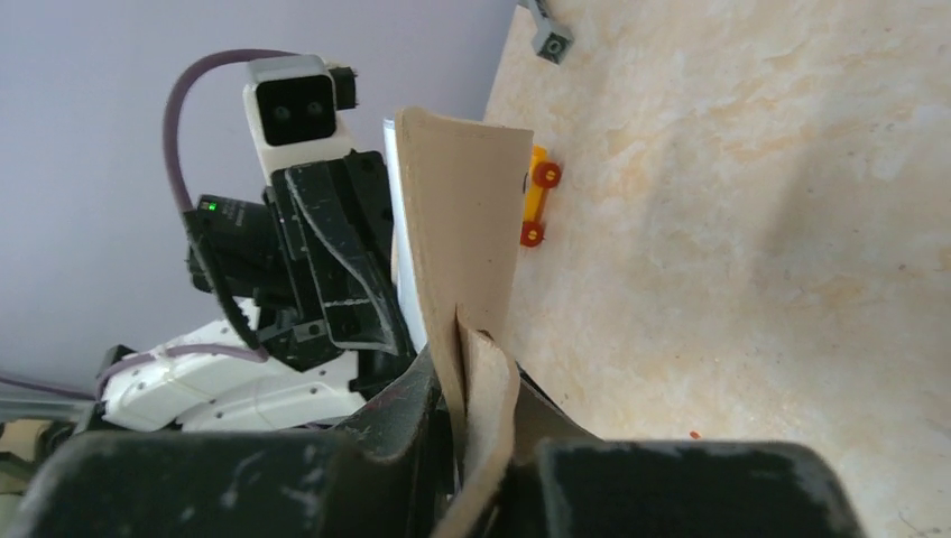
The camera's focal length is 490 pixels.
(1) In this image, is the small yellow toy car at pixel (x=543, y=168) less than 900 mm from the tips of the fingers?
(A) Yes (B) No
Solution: A
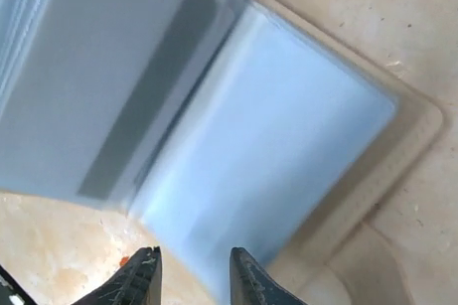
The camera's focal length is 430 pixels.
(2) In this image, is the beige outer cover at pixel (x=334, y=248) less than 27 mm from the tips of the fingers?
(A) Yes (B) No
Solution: B
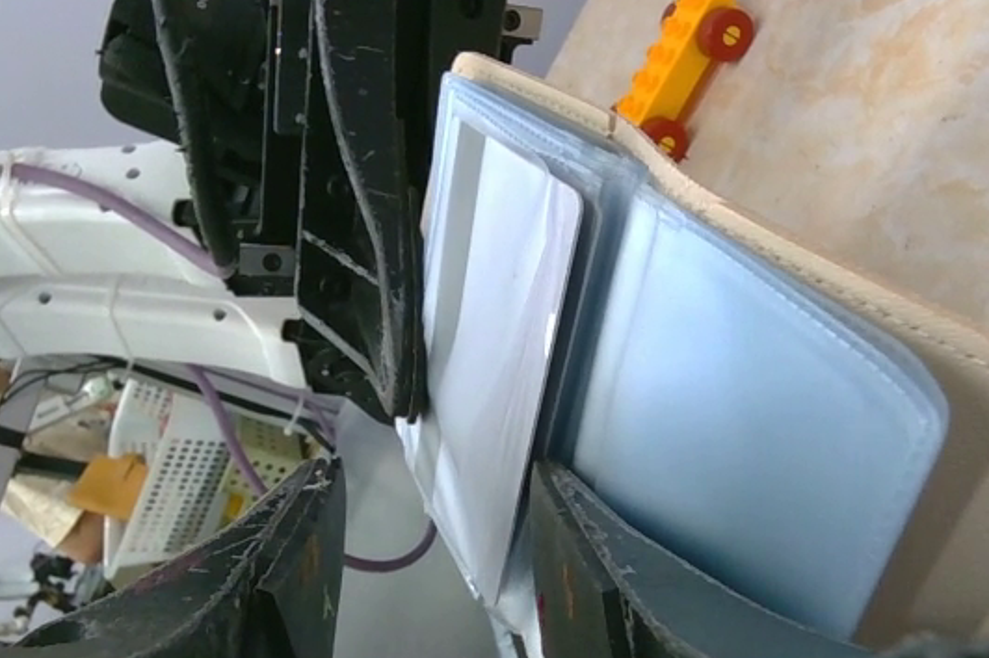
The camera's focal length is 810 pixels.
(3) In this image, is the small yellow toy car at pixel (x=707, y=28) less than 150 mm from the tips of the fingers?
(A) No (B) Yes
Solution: A
